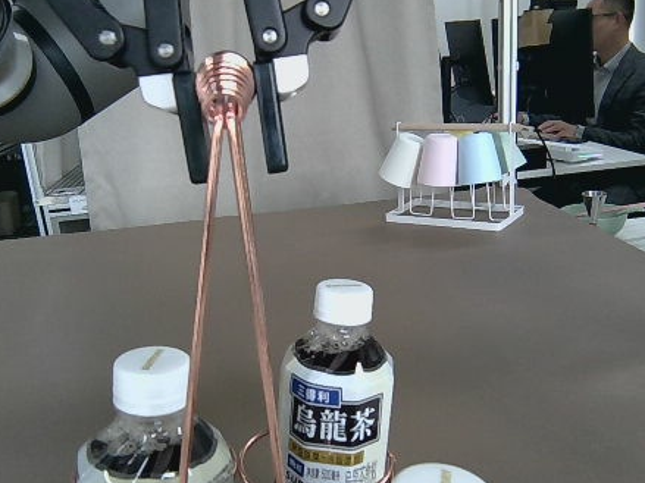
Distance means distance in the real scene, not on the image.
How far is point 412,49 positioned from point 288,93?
1.832 metres

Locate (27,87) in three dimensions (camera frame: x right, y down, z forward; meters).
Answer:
(-0.229, -0.119, 0.531)

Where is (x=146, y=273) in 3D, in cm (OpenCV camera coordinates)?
(-28.8, 5.3, 110.7)

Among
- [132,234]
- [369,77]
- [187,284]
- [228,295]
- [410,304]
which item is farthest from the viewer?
[369,77]

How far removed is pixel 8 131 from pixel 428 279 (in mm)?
599

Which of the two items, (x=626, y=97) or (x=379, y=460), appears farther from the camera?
(x=626, y=97)

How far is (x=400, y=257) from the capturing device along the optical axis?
1.081m

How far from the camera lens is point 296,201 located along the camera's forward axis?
2.050m

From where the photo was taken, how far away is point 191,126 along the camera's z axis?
235 millimetres

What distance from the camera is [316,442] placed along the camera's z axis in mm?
344

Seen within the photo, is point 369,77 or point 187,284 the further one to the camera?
point 369,77

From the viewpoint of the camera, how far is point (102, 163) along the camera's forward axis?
1.944 metres

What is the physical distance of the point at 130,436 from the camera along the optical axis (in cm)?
25.9

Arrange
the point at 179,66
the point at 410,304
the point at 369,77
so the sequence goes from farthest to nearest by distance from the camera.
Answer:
the point at 369,77, the point at 410,304, the point at 179,66

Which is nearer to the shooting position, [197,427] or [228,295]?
[197,427]

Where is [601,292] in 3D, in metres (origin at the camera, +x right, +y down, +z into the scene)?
(0.360, 0.067, 0.875)

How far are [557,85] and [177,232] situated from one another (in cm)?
143.4

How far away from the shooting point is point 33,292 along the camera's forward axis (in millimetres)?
1053

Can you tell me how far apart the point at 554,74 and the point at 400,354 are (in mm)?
1726

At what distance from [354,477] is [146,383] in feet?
0.473

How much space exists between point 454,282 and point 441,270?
5.4 centimetres

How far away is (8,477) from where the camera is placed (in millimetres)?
580

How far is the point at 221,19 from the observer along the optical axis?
1900 mm
